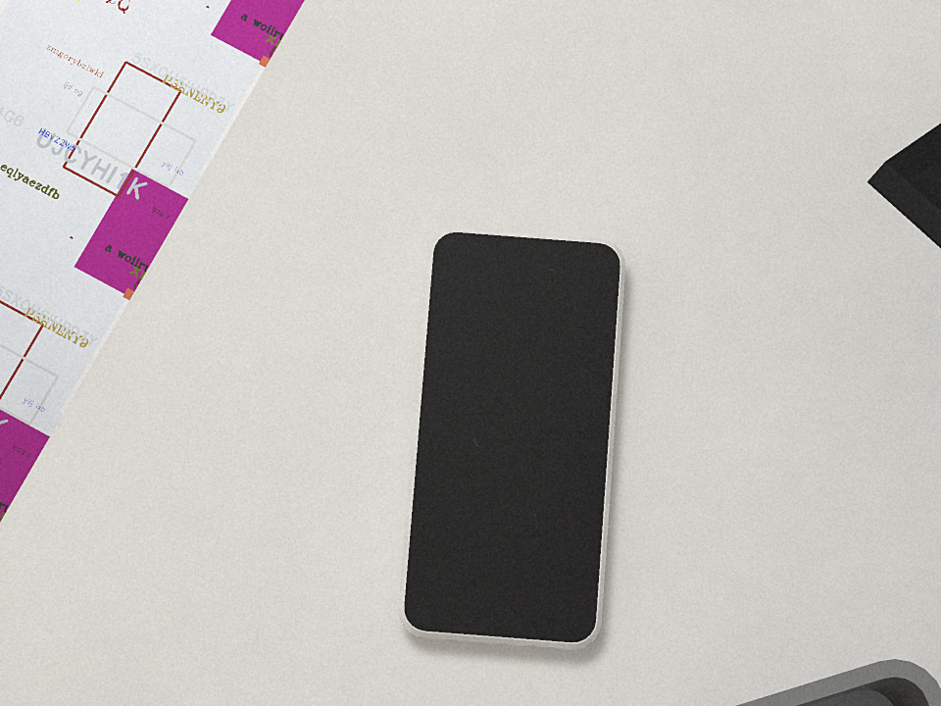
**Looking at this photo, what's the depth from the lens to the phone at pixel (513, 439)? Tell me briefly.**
The camera is 0.90 m from the phone at pixel (513, 439).

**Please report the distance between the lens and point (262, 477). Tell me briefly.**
I'd estimate 0.91 m.

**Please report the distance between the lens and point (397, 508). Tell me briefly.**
0.91 m.

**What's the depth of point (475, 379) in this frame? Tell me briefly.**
I'd say 0.91 m.

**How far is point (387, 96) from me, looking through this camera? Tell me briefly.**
Its depth is about 0.93 m.

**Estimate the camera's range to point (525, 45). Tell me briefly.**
0.94 m, roughly.

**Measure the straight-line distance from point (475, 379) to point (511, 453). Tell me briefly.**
roughly 0.03 m

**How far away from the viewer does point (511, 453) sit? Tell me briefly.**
Maybe 0.90 m.

